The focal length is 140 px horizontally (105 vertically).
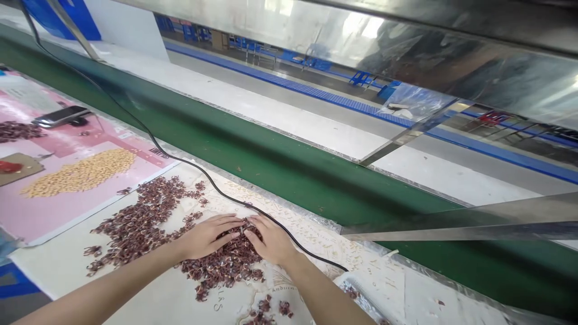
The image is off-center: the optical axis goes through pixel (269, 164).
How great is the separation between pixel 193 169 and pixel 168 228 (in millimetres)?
241

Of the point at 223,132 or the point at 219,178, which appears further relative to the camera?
the point at 223,132

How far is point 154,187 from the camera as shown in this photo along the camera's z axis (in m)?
0.439

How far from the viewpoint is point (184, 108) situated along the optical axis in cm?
77.6

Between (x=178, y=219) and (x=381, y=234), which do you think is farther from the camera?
(x=178, y=219)

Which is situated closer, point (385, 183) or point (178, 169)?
point (178, 169)

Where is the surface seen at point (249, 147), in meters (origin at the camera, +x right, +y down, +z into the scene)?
(-0.088, -0.104, 0.641)

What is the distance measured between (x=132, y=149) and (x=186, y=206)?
1.238 feet

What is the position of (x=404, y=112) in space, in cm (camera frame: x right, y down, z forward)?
(43.3, -22.2, 45.4)

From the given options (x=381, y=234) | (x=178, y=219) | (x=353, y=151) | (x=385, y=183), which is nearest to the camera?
(x=381, y=234)

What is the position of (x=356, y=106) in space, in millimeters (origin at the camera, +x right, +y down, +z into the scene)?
(2003, -1778, 3268)

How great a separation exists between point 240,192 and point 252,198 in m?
0.051

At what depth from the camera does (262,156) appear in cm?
62.1

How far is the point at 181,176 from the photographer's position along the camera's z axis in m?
0.489

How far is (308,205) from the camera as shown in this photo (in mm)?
493

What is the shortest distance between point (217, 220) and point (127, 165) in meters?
0.416

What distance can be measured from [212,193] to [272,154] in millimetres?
320

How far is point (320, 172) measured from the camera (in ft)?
2.011

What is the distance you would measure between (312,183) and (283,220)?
216 millimetres

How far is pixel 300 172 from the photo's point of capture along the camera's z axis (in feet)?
1.940

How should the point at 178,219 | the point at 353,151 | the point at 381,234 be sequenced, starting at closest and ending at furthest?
the point at 381,234
the point at 178,219
the point at 353,151

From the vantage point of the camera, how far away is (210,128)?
68.5cm

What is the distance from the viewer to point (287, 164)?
0.611 metres
